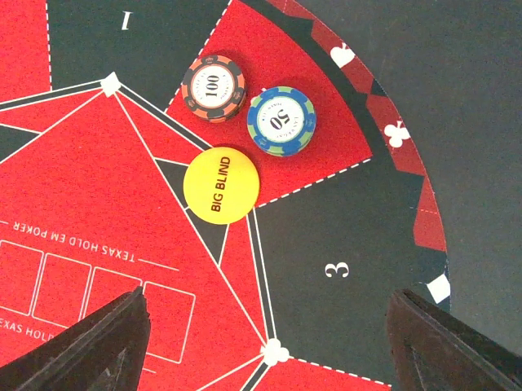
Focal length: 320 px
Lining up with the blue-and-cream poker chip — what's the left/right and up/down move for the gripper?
Right by 0.009 m, then up by 0.030 m.
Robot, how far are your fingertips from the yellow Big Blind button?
0.115 m.
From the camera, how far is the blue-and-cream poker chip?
0.186 m.
